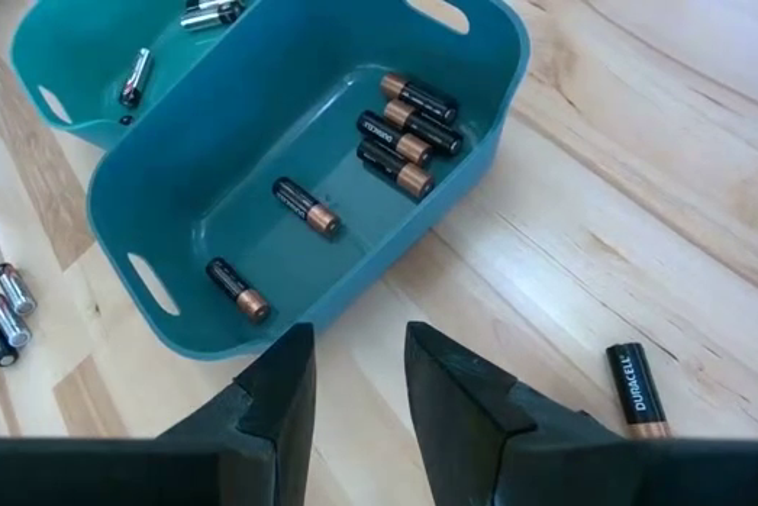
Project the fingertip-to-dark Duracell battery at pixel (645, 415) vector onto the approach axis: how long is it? About 2.3 inches.
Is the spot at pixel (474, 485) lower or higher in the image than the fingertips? Lower.
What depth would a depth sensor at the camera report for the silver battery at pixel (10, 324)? About 13.3 inches.
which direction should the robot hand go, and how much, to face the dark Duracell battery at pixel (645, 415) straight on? Right by 4.8 inches, down by 2.6 inches.
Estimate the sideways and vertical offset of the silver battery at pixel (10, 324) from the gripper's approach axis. Left by 9.0 inches, down by 4.0 inches.
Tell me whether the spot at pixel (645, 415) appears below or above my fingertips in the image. Below.
